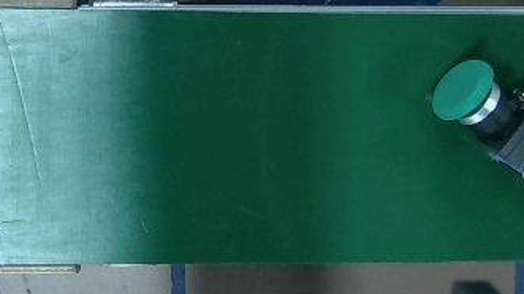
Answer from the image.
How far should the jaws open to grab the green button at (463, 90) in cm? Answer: The breadth of the green button at (463, 90) is about 2.6 cm.
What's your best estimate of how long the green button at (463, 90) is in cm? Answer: In real life, the green button at (463, 90) is about 3.9 cm long.
